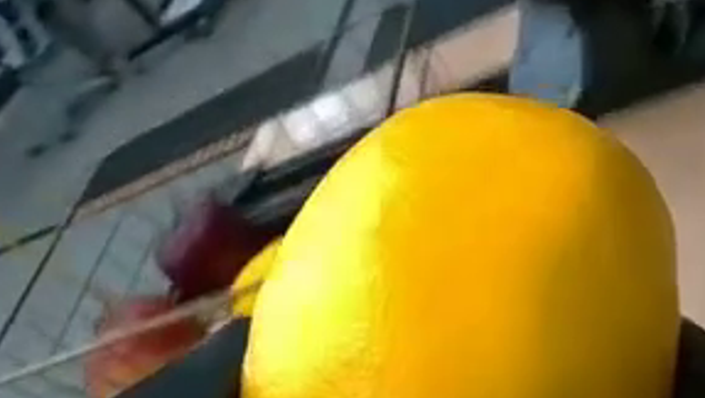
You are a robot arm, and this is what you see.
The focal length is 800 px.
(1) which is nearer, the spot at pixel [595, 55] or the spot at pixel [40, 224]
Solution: The spot at pixel [595, 55]
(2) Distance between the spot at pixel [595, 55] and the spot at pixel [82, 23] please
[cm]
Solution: Around 529.6 cm
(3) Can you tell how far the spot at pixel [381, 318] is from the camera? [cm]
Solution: Around 7.6 cm
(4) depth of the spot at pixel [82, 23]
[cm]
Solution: Around 529.6 cm
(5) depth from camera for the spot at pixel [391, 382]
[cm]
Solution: Around 7.4 cm
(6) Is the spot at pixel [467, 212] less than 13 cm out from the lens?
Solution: Yep
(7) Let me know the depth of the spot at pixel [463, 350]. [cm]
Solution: Around 7.4 cm
